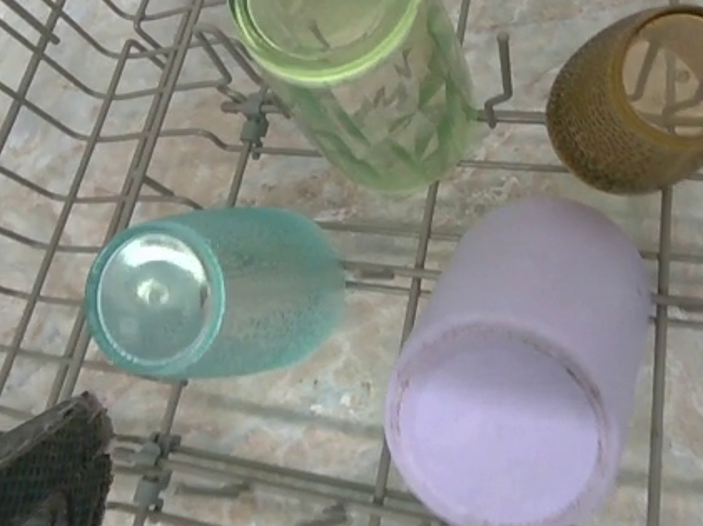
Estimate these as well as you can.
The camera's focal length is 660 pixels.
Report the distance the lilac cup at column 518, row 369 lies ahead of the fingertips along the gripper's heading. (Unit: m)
0.054
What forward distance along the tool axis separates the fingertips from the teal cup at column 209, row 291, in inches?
4.6
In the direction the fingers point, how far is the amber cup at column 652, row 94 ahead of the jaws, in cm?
14.3
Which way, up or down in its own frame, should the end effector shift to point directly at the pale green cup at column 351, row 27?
up
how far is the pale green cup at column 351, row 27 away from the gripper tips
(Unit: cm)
13.2
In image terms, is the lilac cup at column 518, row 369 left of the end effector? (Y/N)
N
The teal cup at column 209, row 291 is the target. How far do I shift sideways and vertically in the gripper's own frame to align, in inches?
2.8 left; 2.2 down
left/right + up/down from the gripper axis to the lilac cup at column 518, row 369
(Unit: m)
0.024 right; 0.035 down
